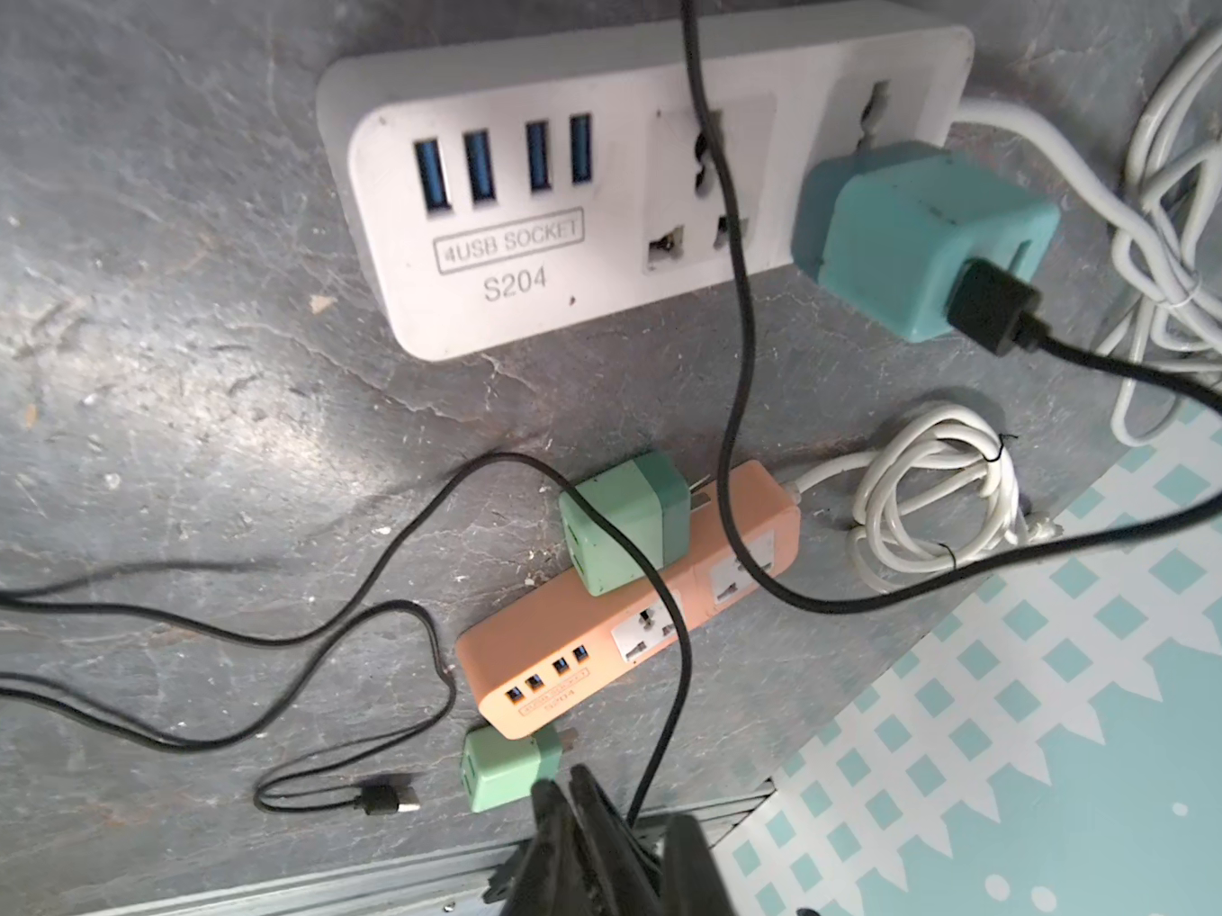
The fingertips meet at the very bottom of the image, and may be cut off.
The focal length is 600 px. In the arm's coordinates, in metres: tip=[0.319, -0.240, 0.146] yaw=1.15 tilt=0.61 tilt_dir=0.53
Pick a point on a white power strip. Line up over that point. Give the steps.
White power strip: at (530, 190)
Spot straight below the gripper: (388, 406)
Error right in the image ~ 0.036 m
Error up in the image ~ 0.059 m
Image right, in the arm's axes = (cos(yaw), sin(yaw)) = (cos(1.15), sin(1.15)) = (0.408, 0.913)
Image up, in the arm's axes = (-sin(yaw), cos(yaw)) = (-0.913, 0.408)
Move = error right * image right + error up * image up = 0.036 * (0.408, 0.913) + 0.059 * (-0.913, 0.408) = (-0.039, 0.057) m
New position = tip + move = (0.319, -0.240) + (-0.039, 0.057) = (0.280, -0.183) m
Length of the move = sqrt((-0.039)**2 + 0.057**2) = 0.069 m
Lined up before the move (within 0.02 m)? 0.069 >= 0.02, so no
